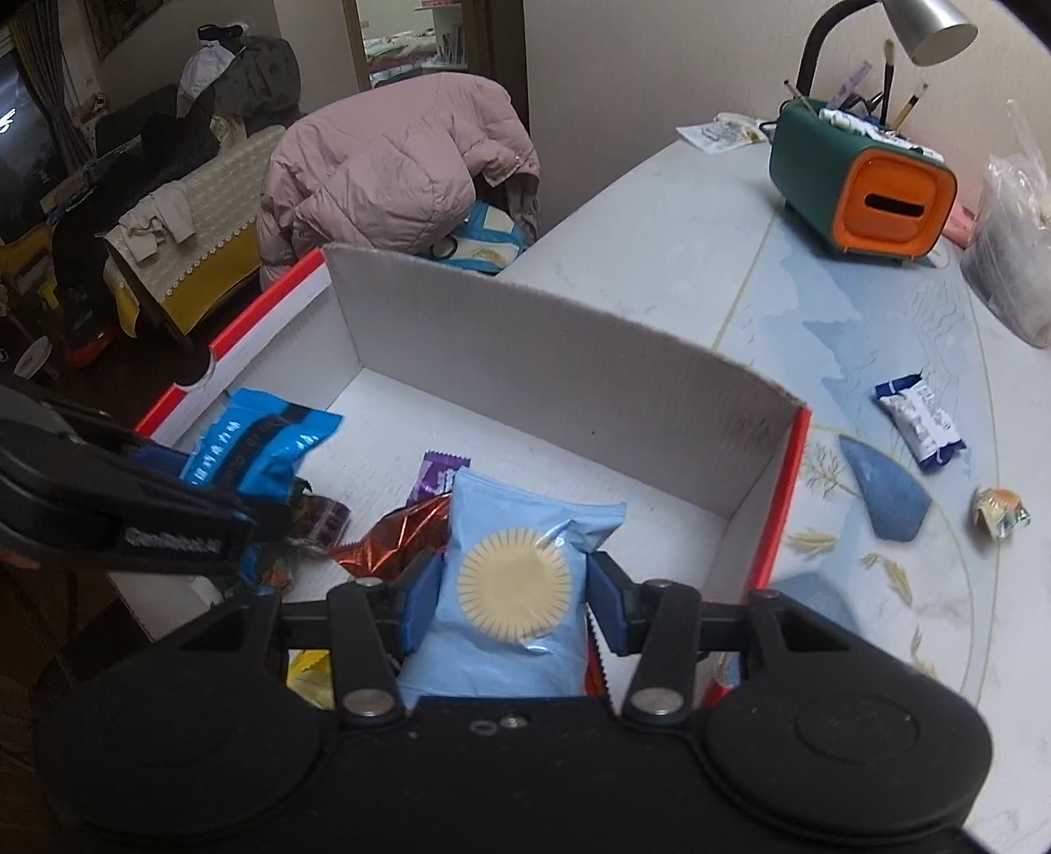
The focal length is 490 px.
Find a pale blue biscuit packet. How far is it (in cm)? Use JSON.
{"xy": [518, 571], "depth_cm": 13.2}
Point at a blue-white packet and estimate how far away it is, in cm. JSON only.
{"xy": [920, 420], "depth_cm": 27.7}
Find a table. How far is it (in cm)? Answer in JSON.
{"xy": [690, 262], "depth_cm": 40.5}
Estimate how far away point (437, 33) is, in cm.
220.6
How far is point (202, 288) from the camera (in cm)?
131.7
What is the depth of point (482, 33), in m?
1.829
